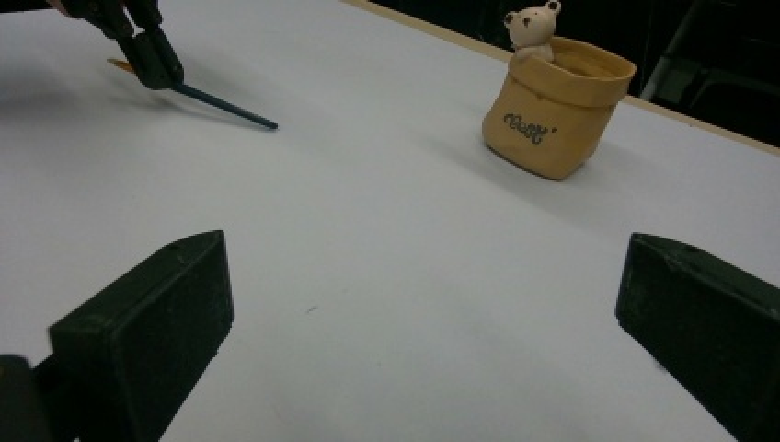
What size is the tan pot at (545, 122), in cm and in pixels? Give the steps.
Real size ≈ 9.9 cm
Opposite edges: (528, 168), (582, 43)
Apparent size = √((582 − 528)² + (168 − 43)²) = 136 px
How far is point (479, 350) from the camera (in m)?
0.182
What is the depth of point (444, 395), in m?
0.166
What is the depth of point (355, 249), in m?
0.223
